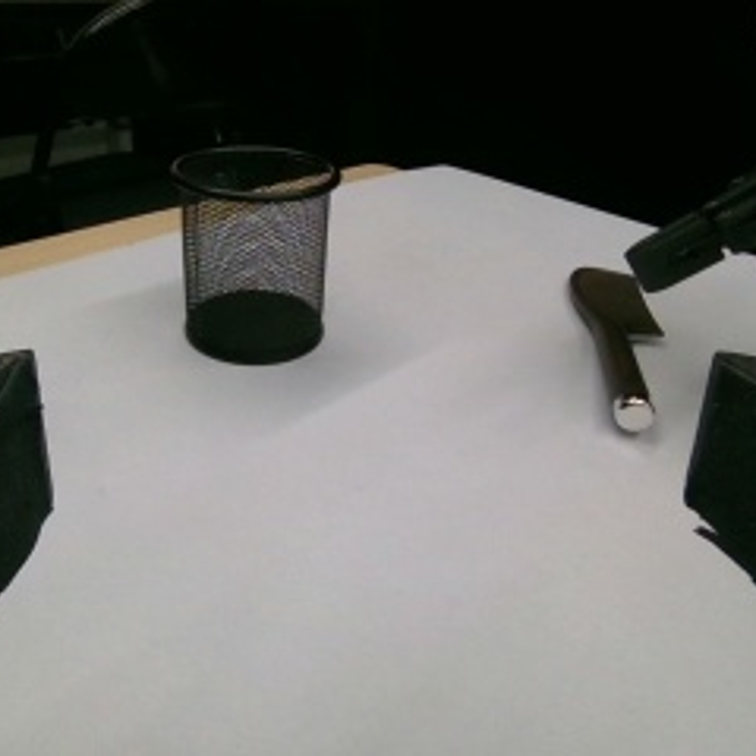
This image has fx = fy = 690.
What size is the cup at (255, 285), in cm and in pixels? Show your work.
Actual span ≈ 12.8 cm
Edges: (255, 146), (255, 363)
Span in pixels = 363 − 146 = 217 px
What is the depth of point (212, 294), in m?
0.36
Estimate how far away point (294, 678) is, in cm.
22.4
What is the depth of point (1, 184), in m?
1.26
